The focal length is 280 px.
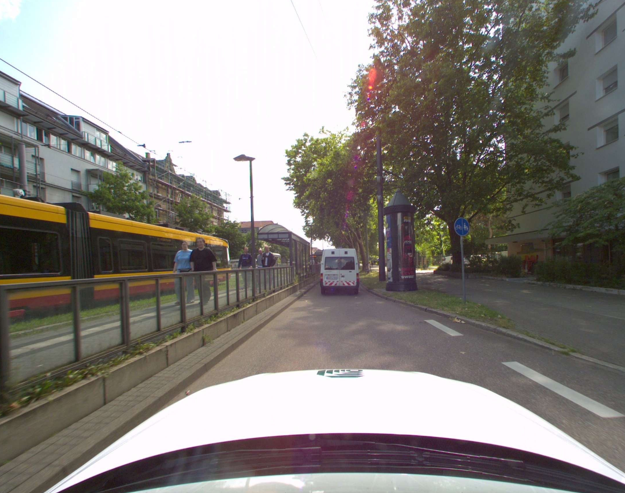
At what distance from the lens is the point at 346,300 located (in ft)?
37.9

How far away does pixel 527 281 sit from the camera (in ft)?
43.4

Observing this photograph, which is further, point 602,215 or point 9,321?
point 602,215

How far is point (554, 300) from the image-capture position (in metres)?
8.27

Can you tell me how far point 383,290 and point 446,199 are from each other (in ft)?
23.6

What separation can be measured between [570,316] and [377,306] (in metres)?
5.24

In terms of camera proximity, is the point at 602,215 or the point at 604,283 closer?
the point at 602,215

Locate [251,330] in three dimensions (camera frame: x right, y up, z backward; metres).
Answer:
(-1.29, -1.81, -6.15)

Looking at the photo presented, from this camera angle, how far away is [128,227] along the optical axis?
11.8 m

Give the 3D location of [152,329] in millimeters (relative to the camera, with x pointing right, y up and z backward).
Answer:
(-2145, -1130, -3950)

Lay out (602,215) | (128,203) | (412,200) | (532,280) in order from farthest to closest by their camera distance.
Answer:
(128,203), (412,200), (532,280), (602,215)

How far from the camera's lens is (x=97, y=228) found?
10345 millimetres

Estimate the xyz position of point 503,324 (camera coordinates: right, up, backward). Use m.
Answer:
(4.19, -1.69, -5.69)

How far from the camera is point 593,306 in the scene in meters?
6.99

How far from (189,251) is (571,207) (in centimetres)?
1254

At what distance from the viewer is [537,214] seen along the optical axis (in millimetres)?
20571

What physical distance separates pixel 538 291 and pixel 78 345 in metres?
13.6

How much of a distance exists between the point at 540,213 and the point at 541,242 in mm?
2272

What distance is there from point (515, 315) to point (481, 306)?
1.03 metres

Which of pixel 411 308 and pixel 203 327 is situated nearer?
pixel 203 327

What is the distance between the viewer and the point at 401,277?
13750 mm

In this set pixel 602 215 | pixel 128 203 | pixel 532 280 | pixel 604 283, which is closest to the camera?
pixel 602 215

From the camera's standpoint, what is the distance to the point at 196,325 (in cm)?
502
